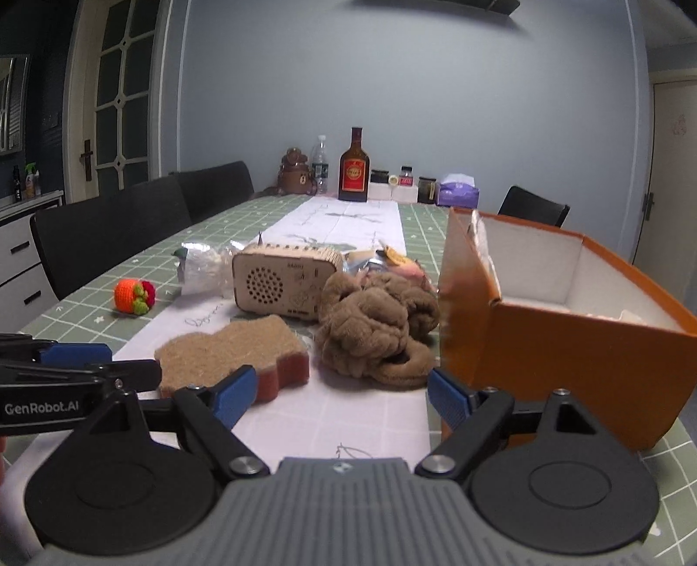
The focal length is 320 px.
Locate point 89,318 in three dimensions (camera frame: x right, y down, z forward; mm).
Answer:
(-312, 30, 309)

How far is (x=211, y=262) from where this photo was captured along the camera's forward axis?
14.12 inches

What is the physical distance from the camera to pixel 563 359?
152mm

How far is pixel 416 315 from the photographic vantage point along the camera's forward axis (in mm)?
305

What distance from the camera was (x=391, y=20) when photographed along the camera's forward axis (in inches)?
34.81

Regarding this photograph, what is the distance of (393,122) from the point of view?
1.06 m

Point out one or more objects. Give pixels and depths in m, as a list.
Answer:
- tissue pack [458,192]: 1.059 m
- wooden radio [282,278]: 0.328 m
- open orange box [566,347]: 0.149 m

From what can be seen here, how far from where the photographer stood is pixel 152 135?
45.05 inches

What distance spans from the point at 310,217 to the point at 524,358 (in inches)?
27.86

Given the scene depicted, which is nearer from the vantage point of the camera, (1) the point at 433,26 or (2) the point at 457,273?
(2) the point at 457,273

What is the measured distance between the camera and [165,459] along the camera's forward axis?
5.3 cm

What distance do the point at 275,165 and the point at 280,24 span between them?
60.4 centimetres

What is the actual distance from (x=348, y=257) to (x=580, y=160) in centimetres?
120.6

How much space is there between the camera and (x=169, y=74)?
1030mm

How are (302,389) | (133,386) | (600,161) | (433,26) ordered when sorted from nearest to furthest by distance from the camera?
(133,386) → (302,389) → (433,26) → (600,161)

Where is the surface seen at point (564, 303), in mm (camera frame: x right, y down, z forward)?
(333, 15, 415)

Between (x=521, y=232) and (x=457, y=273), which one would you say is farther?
(x=521, y=232)

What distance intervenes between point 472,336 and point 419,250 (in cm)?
43.2
